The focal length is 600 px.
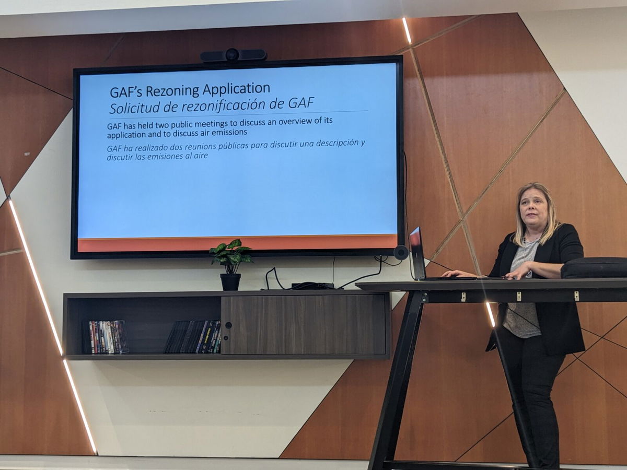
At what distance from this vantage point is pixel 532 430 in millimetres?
2467

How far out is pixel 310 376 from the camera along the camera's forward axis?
3164 millimetres

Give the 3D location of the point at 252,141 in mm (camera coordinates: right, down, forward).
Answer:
(-329, -503, 3219)

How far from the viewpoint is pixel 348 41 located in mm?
3305

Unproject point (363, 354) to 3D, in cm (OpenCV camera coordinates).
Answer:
(23, 55, 278)

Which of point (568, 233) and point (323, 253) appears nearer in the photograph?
point (568, 233)

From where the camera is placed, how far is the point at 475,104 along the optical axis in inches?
126

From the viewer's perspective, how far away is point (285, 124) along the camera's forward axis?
126 inches

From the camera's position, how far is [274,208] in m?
3.17

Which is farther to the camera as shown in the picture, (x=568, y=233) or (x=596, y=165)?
(x=596, y=165)

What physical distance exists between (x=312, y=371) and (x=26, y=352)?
62.6 inches

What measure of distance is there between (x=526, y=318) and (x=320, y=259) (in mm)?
1121

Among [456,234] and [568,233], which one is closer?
[568,233]

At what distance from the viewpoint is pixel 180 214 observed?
3.20 meters

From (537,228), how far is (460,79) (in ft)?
3.14

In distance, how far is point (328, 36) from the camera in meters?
3.32

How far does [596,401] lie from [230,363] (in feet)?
6.17

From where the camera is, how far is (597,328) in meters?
3.03

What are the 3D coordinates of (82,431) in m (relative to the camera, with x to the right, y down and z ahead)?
(-1.26, 1.07, 3.26)

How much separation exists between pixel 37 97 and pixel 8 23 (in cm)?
42

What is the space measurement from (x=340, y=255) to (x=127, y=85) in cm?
149
